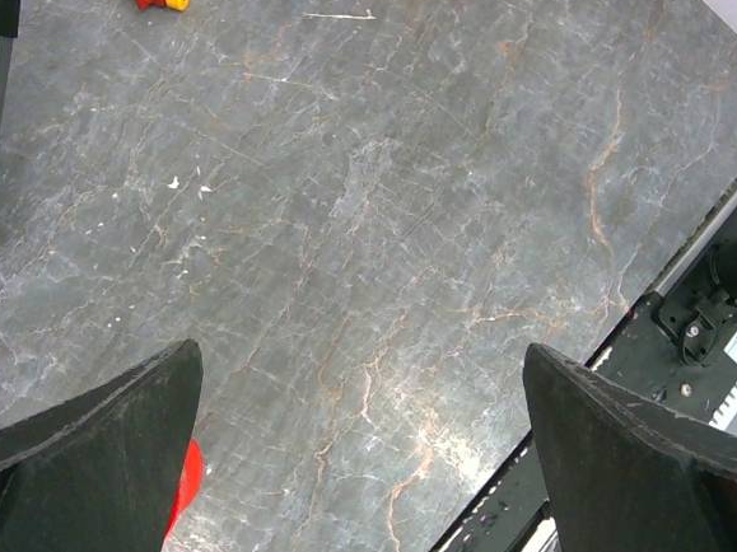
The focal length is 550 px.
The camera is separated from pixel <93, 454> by 8.9 cm.
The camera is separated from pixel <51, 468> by 7.7 cm.
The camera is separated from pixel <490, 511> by 42.9 cm.
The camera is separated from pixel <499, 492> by 43.5 cm.
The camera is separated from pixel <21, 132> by 43.8 cm.
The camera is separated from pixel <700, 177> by 56.6 cm.
